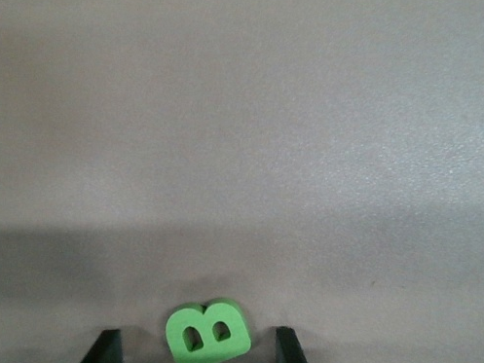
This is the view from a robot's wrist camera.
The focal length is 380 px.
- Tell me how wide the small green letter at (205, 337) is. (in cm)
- 3.4 cm.
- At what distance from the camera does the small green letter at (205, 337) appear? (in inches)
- 5.9 in.
